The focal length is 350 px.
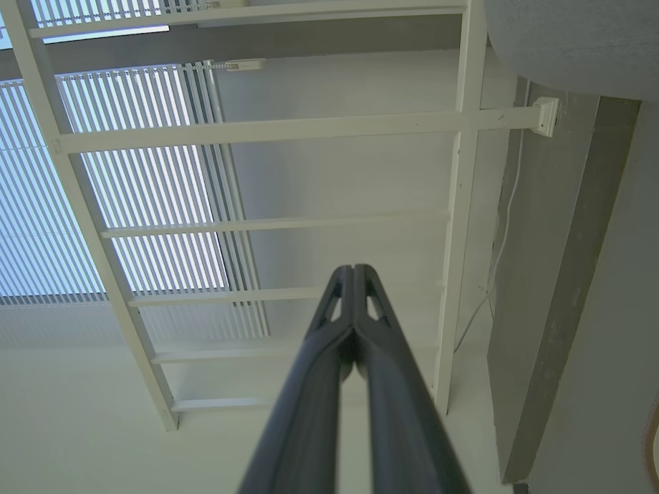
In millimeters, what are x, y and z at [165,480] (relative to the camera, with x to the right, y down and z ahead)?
(-469, 668, 989)

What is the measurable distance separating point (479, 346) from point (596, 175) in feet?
2.308

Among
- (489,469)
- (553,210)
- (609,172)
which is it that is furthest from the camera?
(489,469)

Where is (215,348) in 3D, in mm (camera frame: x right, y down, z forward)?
(-364, 325, 1126)

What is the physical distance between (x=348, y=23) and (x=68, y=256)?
3.497ft

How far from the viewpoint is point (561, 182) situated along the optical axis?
63.8cm

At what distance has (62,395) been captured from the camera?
1.129 m

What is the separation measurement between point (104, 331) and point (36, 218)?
42.1cm

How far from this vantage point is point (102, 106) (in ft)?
2.649

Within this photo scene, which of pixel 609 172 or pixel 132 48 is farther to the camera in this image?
pixel 132 48

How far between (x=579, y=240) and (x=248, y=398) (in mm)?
950

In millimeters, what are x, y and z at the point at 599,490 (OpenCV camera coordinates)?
(510, 461, 615)

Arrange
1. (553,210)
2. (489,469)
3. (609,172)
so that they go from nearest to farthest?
(609,172) < (553,210) < (489,469)

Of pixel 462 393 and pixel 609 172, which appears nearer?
pixel 609 172

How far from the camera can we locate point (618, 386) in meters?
0.559

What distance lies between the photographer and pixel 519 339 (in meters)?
0.842

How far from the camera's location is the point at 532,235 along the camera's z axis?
0.696 meters

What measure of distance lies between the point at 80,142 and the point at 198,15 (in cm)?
35.5

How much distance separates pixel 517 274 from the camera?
29.32 inches

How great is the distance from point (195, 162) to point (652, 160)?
90.0 centimetres

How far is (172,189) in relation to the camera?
91.0 cm

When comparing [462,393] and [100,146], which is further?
[462,393]

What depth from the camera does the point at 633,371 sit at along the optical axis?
1.726 feet
